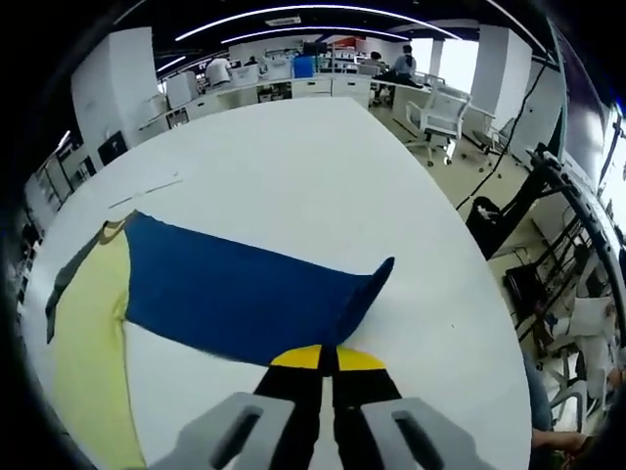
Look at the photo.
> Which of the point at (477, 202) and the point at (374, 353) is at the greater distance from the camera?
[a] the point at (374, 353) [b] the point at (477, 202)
[b]
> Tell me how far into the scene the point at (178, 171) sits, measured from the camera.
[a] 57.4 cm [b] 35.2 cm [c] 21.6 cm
[b]
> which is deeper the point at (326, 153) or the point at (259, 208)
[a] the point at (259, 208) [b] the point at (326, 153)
[b]
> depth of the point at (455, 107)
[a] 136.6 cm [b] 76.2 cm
[a]
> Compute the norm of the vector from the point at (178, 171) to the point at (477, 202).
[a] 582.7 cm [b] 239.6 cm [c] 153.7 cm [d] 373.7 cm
[c]
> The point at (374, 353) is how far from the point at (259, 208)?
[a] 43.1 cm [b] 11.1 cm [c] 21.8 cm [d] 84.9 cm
[c]
